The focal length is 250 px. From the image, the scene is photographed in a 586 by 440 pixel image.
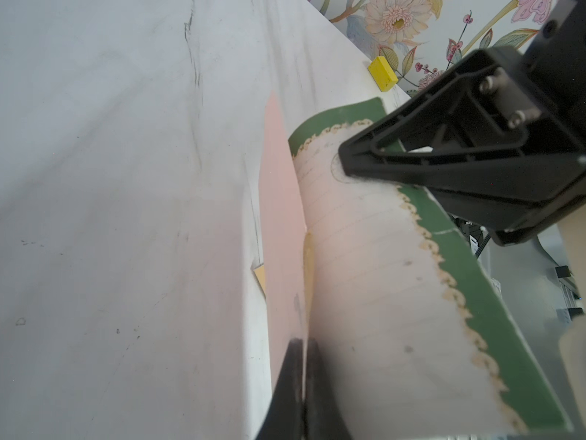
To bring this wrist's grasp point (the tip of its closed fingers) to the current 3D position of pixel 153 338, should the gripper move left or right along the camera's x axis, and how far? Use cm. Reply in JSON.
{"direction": "left", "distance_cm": 11.1}

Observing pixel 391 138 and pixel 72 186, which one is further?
pixel 72 186

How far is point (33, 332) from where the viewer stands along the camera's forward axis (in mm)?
169

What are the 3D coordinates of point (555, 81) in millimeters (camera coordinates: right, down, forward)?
(103, -51, 90)

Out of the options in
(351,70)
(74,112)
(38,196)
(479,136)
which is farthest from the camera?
(351,70)

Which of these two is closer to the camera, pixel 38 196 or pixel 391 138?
pixel 391 138

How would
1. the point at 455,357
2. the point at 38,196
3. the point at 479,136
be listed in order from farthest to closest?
the point at 38,196 > the point at 479,136 > the point at 455,357

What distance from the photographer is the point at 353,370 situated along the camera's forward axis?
0.267 ft

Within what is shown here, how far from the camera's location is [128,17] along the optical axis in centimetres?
28.2

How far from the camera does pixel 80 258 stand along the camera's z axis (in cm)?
19.2

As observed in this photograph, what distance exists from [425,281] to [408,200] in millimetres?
30

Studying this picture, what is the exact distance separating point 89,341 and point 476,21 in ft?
2.528

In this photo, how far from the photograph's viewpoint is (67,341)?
0.174 m

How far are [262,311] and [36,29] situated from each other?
318 mm

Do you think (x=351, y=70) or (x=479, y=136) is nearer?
(x=479, y=136)

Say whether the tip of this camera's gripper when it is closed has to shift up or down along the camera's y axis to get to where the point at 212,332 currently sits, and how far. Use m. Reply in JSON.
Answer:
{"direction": "down", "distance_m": 0.041}

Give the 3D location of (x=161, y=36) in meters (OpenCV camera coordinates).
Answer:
(-0.155, -0.203, 0.295)

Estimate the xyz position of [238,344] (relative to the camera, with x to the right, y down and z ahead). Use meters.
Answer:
(-0.047, 0.102, 0.221)

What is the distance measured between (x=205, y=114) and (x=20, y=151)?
15.4 centimetres

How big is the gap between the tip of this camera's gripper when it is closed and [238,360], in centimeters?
14.6

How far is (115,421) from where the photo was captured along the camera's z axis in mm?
172

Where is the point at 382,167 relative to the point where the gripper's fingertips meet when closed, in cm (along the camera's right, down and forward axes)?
(3.2, -6.8, 0.2)

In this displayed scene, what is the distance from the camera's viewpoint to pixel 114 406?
0.174 m

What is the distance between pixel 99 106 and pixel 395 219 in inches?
10.97

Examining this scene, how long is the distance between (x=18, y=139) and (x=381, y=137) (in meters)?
0.267

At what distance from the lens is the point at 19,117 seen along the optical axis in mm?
204

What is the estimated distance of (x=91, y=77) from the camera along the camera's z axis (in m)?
0.241
